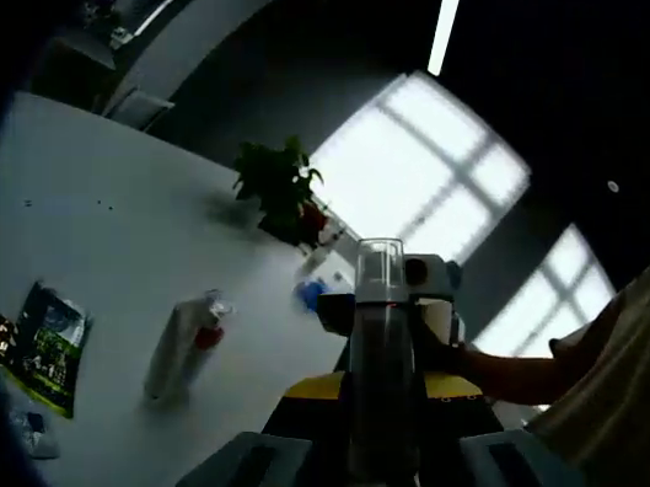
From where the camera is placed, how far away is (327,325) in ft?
0.596

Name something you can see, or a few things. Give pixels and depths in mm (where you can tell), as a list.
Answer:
- tall dark bottle [380,365]: 97 mm
- green packet [48,347]
- green plant [278,187]: 938 mm
- white bench [113,242]

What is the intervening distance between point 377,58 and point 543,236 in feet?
8.449

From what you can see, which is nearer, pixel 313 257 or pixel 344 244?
pixel 313 257

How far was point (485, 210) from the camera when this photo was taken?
2127 mm

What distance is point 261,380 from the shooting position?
16.09 inches

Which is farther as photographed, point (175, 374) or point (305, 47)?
point (305, 47)

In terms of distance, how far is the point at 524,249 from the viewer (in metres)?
1.999

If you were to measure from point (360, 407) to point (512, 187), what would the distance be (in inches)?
108.30

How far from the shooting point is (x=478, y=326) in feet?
6.912

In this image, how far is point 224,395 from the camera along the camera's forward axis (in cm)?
32.5

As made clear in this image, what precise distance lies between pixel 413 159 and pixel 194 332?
7.923ft

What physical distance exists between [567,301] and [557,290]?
8.72 inches

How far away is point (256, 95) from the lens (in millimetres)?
2420

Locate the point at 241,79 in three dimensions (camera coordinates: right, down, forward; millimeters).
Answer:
(-1023, -1834, 2414)

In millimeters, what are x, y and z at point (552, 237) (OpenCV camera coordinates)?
(2286, -108, 1912)

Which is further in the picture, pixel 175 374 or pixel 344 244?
pixel 344 244

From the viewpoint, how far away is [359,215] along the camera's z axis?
93.52 inches
